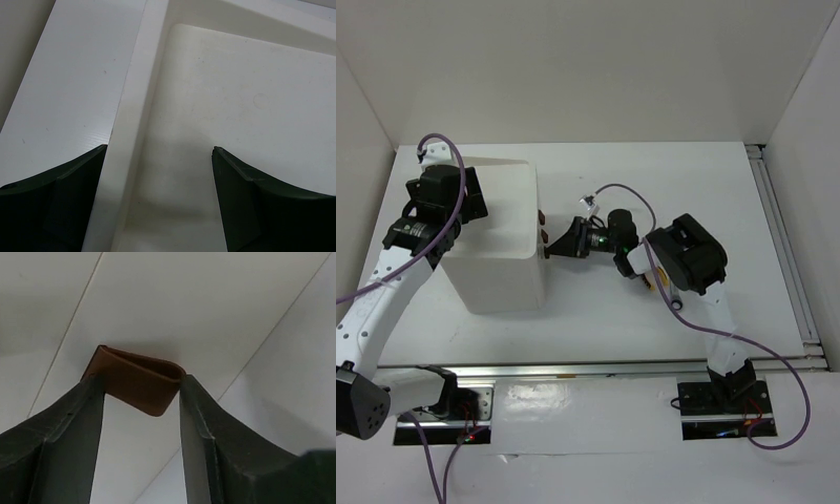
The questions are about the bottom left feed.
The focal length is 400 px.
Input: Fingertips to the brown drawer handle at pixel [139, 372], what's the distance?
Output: Approx. 0.4 cm
